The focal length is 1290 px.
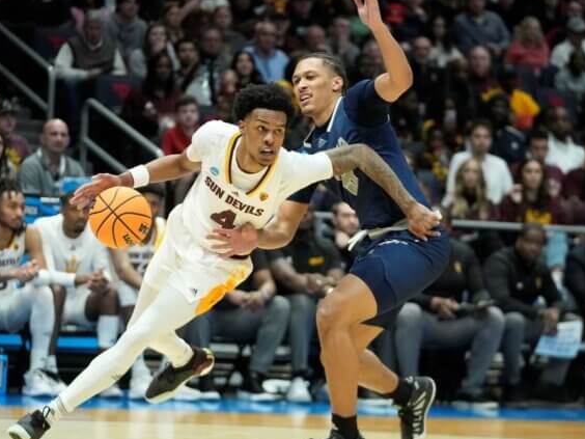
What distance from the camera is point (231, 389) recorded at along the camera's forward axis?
1211cm

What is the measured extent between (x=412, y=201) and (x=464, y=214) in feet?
22.6

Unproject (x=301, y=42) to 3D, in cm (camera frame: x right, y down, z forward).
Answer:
(11, -220, 1600)

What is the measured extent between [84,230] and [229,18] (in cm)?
487

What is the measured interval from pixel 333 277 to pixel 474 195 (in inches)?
88.2

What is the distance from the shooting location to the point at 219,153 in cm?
661

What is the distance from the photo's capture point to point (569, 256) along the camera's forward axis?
42.9ft

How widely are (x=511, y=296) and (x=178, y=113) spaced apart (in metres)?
3.73

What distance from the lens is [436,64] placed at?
16.3 metres

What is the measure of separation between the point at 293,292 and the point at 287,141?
1.62 m

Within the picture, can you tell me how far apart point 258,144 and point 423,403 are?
1.78 meters

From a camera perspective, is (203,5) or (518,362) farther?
(203,5)

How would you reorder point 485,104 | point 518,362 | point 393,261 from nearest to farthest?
point 393,261, point 518,362, point 485,104

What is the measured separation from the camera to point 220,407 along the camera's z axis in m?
10.5

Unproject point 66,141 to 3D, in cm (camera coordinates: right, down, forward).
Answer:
(-209, -72, 1190)

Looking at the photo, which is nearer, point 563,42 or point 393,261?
point 393,261

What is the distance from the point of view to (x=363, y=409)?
444 inches

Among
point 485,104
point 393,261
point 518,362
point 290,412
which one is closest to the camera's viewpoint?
point 393,261

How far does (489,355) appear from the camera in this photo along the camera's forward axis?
1200cm

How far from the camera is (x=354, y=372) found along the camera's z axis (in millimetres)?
6258

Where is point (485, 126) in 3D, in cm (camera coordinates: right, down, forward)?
(208, -100, 1395)

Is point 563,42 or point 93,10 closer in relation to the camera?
point 93,10

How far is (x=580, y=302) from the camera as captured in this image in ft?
42.8
